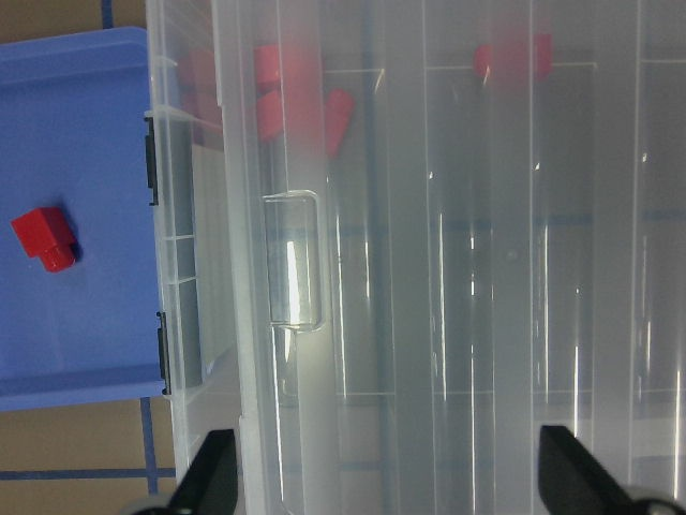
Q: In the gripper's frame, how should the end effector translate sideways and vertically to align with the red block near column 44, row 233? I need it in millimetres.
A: 287 millimetres left, then 48 millimetres up
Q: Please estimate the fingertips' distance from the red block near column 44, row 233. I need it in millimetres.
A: 413 millimetres
